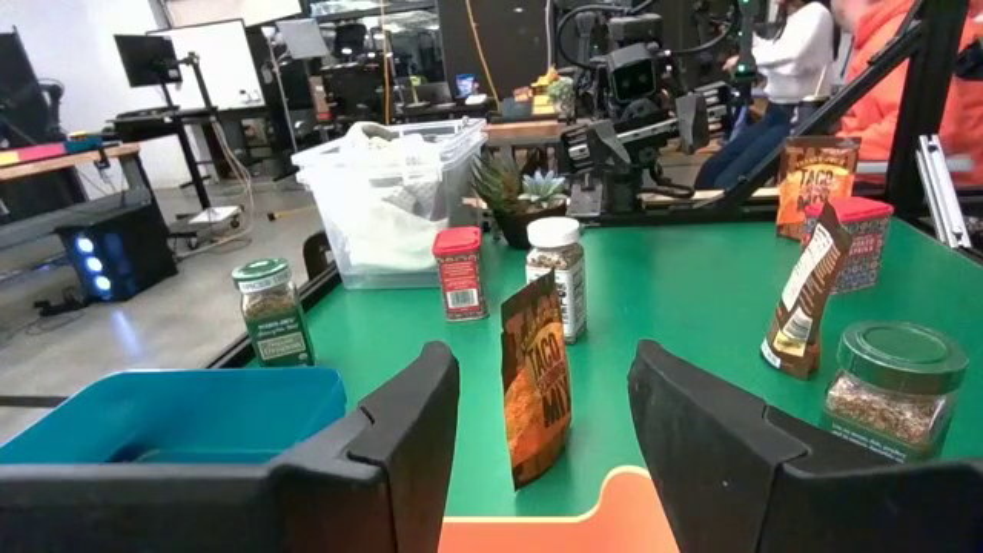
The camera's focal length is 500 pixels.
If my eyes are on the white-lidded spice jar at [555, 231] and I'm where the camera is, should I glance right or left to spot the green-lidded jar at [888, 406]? right
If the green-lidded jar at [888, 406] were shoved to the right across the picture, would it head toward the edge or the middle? the edge
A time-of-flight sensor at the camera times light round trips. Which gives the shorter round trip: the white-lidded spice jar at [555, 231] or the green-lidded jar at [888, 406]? the green-lidded jar
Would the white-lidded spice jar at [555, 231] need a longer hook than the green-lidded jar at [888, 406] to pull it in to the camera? yes
